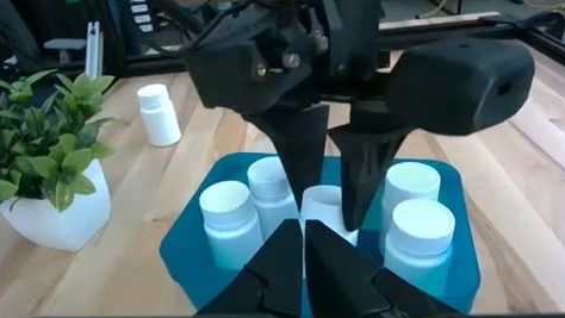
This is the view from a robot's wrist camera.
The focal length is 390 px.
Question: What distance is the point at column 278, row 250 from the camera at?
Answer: 8.2 cm

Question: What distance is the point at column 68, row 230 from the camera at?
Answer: 32.3 cm

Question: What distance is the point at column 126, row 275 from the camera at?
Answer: 31.0 cm

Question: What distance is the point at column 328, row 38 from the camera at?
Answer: 18.9 cm

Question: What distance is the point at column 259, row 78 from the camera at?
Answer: 16.1 cm

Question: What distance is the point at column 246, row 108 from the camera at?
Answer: 17.3 cm

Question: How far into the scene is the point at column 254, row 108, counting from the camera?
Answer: 17.0 cm

